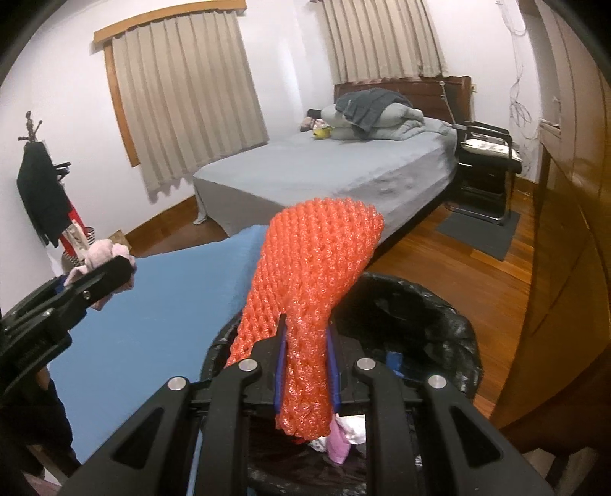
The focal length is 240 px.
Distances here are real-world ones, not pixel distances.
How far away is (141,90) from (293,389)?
283.5 cm

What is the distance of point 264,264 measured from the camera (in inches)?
6.19

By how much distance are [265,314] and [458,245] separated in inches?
52.78

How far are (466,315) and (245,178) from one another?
1305 millimetres

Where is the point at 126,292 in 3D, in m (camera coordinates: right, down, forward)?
(-0.481, 0.088, 0.488)

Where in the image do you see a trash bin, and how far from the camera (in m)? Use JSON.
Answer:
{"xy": [439, 328], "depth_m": 0.255}

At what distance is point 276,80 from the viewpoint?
2466 millimetres

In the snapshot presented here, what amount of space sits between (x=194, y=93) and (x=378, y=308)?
278.7 cm

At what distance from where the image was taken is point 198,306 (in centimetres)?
40.3

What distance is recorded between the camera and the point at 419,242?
48.50 inches

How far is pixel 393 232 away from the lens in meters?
1.127

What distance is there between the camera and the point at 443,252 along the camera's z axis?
1122 mm

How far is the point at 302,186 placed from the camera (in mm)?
910

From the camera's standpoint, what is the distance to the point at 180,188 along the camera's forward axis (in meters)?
2.315

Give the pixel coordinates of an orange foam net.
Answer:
(317, 275)

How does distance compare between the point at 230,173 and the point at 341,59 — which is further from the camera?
the point at 341,59

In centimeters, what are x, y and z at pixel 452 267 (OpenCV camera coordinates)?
(74.1, 3.7, 102.7)

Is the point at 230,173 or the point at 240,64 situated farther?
the point at 240,64

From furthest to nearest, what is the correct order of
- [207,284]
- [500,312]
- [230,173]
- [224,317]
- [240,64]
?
[240,64]
[230,173]
[500,312]
[207,284]
[224,317]
